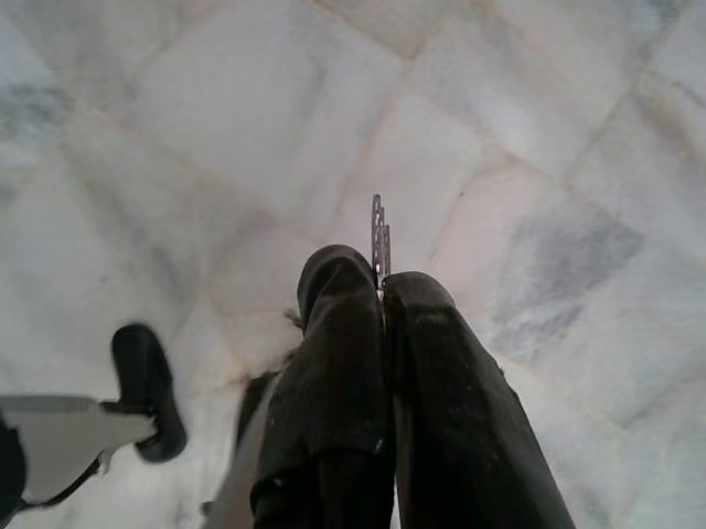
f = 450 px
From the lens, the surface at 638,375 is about 62.7 centimetres away.
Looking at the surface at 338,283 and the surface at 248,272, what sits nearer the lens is the surface at 338,283.
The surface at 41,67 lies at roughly 62.7 centimetres from the camera.
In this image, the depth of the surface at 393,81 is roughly 62.5 centimetres.
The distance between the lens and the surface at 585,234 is 62.3 centimetres.
